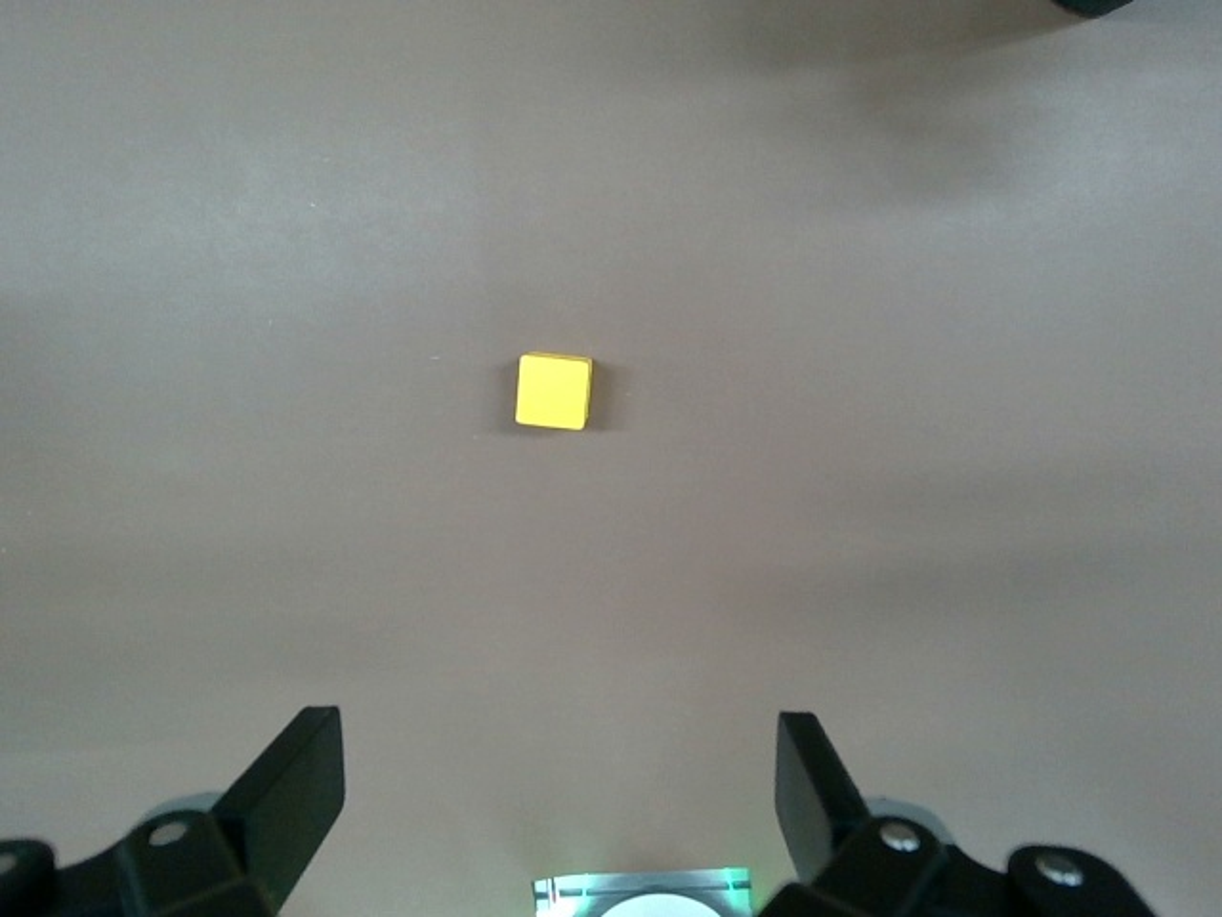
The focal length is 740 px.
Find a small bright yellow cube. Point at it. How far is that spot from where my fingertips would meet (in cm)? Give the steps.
Where the fingertips would meet: at (566, 730), depth ≈ 16.4 cm
Small bright yellow cube: at (554, 381), depth ≈ 52.2 cm
Forward = object depth - fingertip depth = 52.2 - 16.4 = 35.8 cm
Right of the fingertips ≈ -3.2 cm
Down from the fingertips ≈ -11.6 cm
Distance = sqrt(forward^2 + right^2 + down^2) = sqrt(35.8^2 + (-3.2)^2 + (-11.6)^2) = 37.8 cm
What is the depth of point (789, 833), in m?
0.136
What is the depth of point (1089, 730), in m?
0.629
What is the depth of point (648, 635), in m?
0.622
